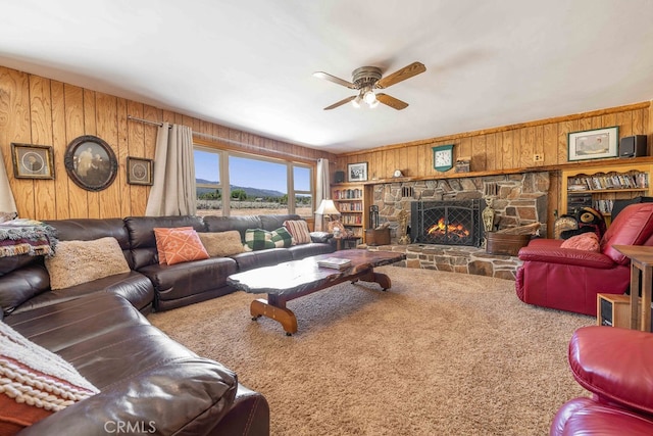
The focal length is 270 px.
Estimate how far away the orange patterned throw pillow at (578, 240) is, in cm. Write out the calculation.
Edge pixels: (560, 245), (600, 248)
Physical size ≈ 35.9 cm
Size in pixels = √((600 − 560)² + (248 − 245)²) = 40 px
Depth = focal length × physical size / size in pixels = 270 × 35.9 / 40 = 242.3 cm
